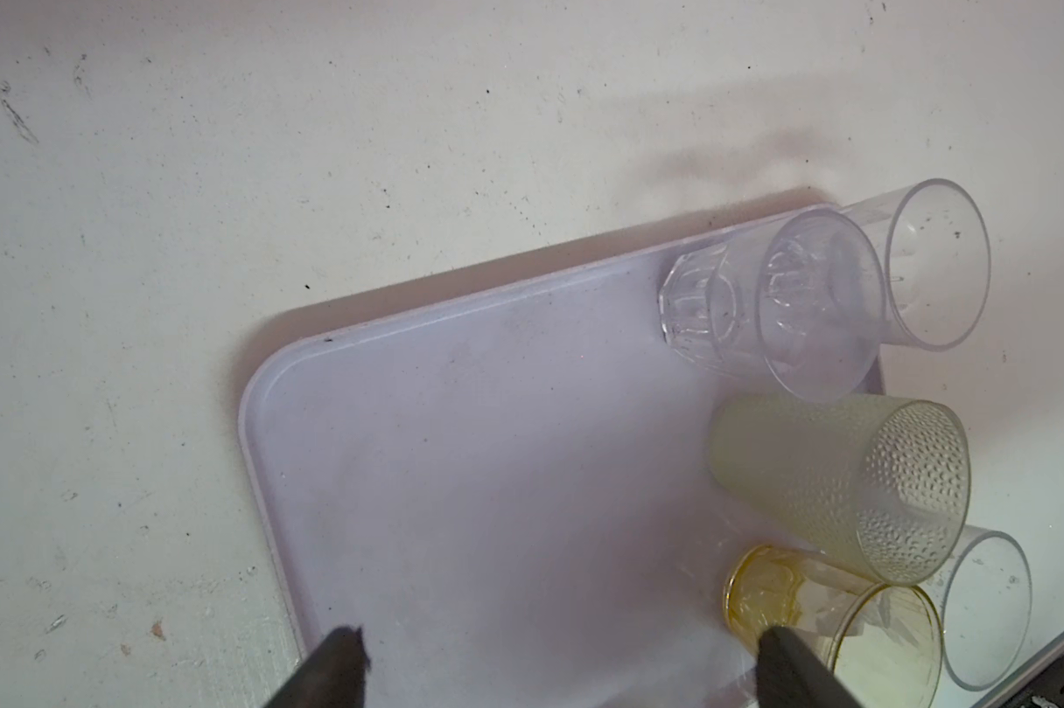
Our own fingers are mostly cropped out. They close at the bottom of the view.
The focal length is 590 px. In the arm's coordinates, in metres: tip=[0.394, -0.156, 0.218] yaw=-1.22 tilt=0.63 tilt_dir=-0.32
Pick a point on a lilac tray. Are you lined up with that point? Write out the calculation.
Lilac tray: at (494, 507)
Where the gripper would land, going straight down: (380, 454)
Offset right in the image: about 0.057 m
Offset up in the image: about -0.030 m
Image right, in the arm's axes = (cos(yaw), sin(yaw)) = (cos(-1.22), sin(-1.22)) = (0.344, -0.939)
Image up, in the arm's axes = (-sin(yaw), cos(yaw)) = (0.939, 0.344)
Move = offset right * image right + offset up * image up = 0.057 * (0.344, -0.939) + (-0.030) * (0.939, 0.344) = (-0.009, -0.064) m
Goal = tip + move = (0.394, -0.156) + (-0.009, -0.064) = (0.385, -0.220) m
Length of the move = sqrt((-0.009)^2 + (-0.064)^2) = 0.065 m
Lined up (within 0.02 m)? 0.065 >= 0.02, so no
